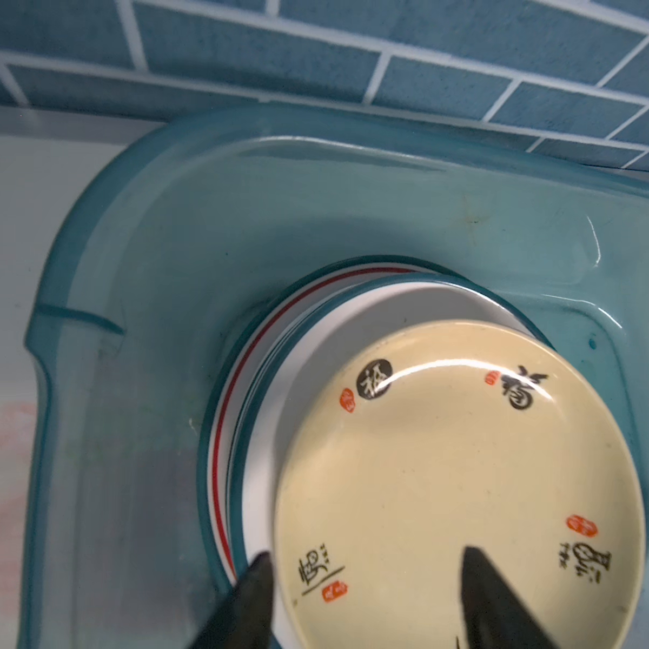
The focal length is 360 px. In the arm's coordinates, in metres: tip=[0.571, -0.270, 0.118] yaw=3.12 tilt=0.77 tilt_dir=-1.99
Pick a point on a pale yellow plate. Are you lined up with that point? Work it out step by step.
Pale yellow plate: at (461, 442)
Going straight down, the gripper lands at: (325, 518)
Offset right in the picture ≈ 0.062 m
Offset up in the picture ≈ 0.025 m
Picture right, in the arm's axes = (cos(yaw), sin(yaw)) = (cos(3.12), sin(3.12)) = (-1.000, 0.022)
Picture up, in the arm's axes = (-sin(yaw), cos(yaw)) = (-0.022, -1.000)
Move = offset right · picture right + offset up · picture up = 0.062 · (-1.000, 0.022) + 0.025 · (-0.022, -1.000) = (-0.063, -0.024) m
Goal = tip + move = (0.571, -0.270) + (-0.063, -0.024) = (0.508, -0.294) m
Distance to move = √((-0.063)² + (-0.024)²) = 0.067 m
Lined up (within 0.02 m)? 0.067 ≥ 0.02, so no
